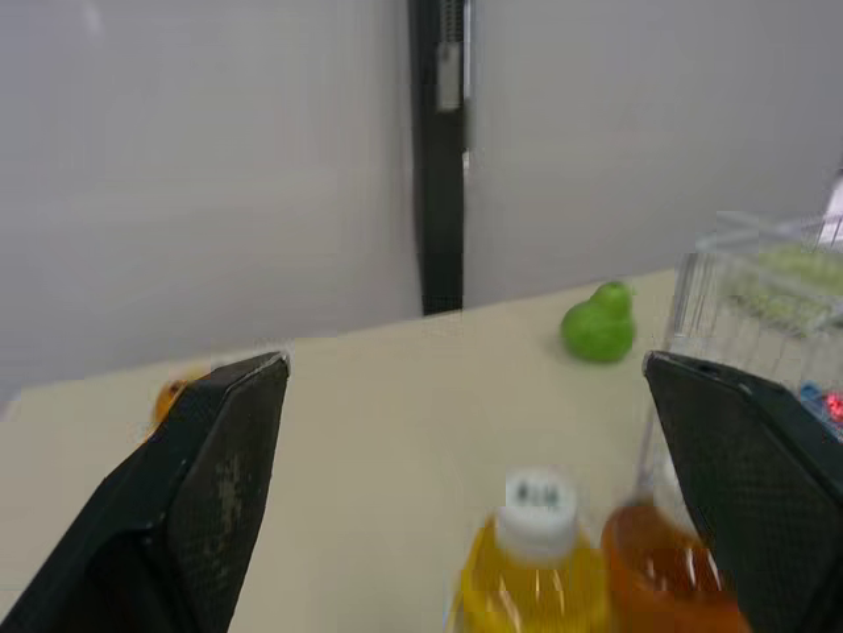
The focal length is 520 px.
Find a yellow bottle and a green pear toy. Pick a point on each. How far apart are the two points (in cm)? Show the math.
Yellow bottle: at (534, 576), depth ≈ 18.7 cm
Green pear toy: at (598, 329), depth ≈ 52.2 cm
Gap across the image ≈ 15.9 cm
Depth gap = 52.2 − 18.7 = 33.5 cm
Straight-line distance = √(gap across the image² + depth gap²) = √(15.9² + 33.5²) = 37.1 cm
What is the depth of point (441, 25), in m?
0.636
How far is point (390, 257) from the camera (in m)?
0.783
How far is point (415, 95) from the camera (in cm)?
67.9
